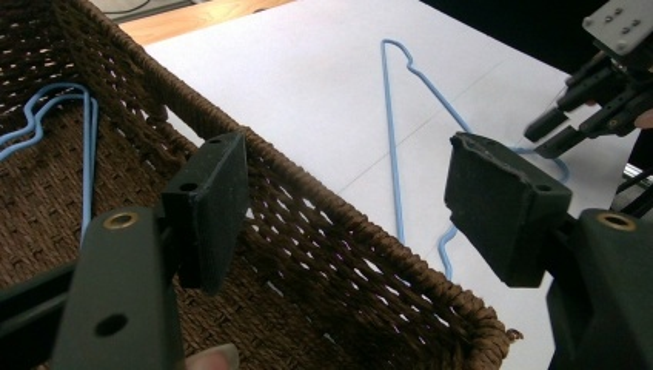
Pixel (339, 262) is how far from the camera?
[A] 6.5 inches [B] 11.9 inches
[A]
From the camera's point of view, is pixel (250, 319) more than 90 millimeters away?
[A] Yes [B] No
[A]
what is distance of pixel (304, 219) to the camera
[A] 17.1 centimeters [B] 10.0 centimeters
[A]
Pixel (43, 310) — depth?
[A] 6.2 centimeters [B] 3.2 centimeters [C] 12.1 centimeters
[A]
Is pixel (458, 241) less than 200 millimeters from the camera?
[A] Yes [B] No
[B]
